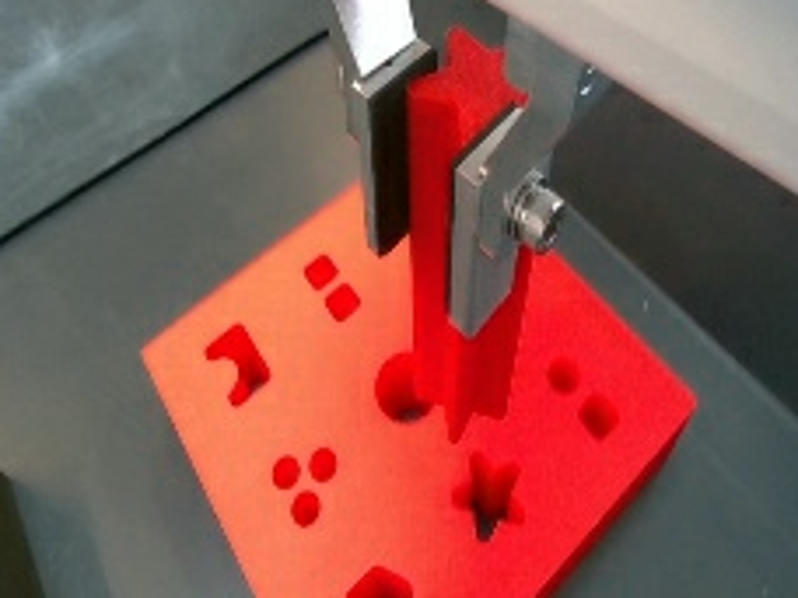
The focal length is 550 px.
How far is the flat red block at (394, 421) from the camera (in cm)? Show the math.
Real size ≈ 23.0 cm
Edges: (251, 264), (547, 590)
Size in pixels = sqrt((547 - 251)^2 + (590 - 264)^2) = 440 px
Depth = focal length * real size / size in pixels = 550 * 23.0 / 440 = 28.8 cm
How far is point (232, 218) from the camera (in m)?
0.444
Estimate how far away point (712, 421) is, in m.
0.342
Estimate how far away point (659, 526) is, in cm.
31.5
